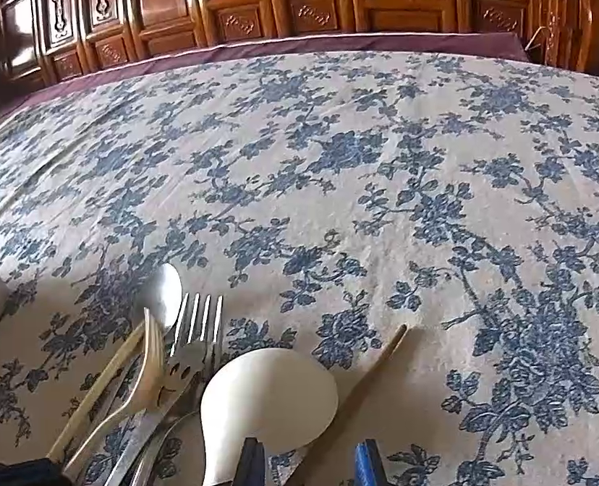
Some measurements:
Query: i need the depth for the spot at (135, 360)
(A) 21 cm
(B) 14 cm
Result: (A) 21 cm
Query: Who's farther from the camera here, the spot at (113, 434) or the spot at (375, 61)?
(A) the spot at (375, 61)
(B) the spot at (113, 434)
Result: (A) the spot at (375, 61)
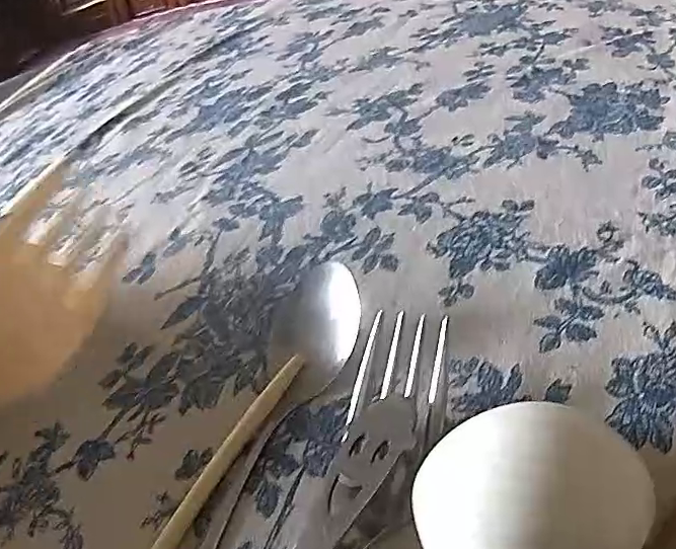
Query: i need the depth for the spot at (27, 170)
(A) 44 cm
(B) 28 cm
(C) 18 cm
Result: (A) 44 cm
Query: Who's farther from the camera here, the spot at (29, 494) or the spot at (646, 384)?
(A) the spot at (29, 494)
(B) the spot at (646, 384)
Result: (A) the spot at (29, 494)
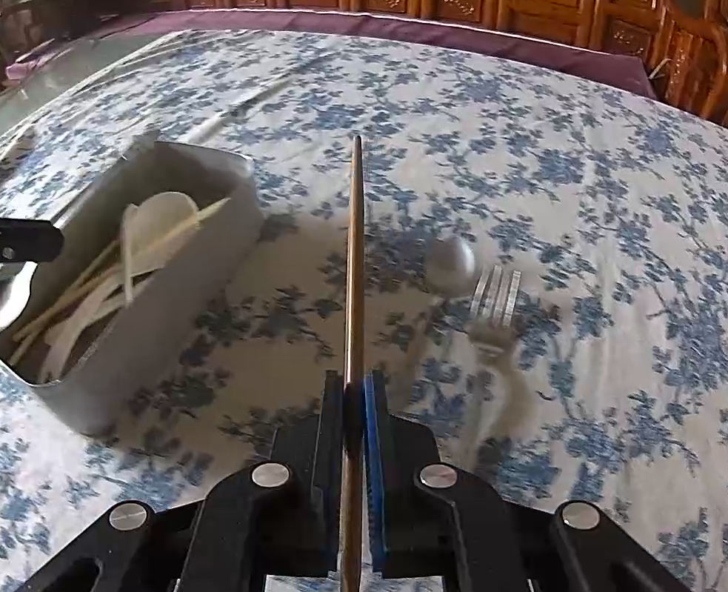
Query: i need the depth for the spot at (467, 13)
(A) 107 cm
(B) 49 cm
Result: (A) 107 cm
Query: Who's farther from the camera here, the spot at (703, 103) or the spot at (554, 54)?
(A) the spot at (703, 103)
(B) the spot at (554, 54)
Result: (B) the spot at (554, 54)
